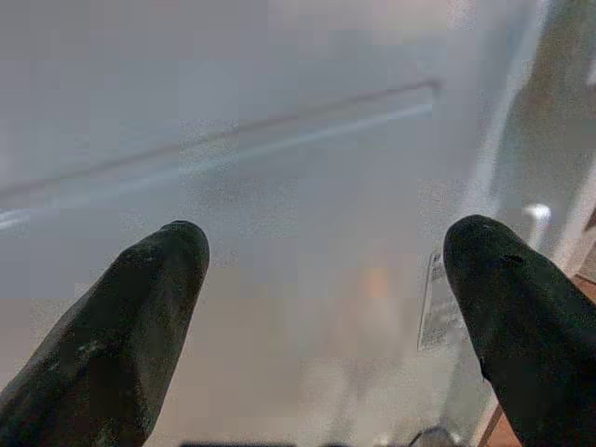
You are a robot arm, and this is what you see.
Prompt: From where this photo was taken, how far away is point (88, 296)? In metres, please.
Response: Approximately 0.067 m.

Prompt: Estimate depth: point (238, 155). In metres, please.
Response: Roughly 0.142 m.

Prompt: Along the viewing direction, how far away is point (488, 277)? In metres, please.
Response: The camera is 0.078 m from point (488, 277).

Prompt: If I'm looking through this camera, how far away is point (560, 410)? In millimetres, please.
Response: The camera is 60 mm from point (560, 410).

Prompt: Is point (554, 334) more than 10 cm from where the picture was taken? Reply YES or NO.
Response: NO

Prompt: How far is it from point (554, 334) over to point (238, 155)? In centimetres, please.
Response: They're about 11.2 cm apart.

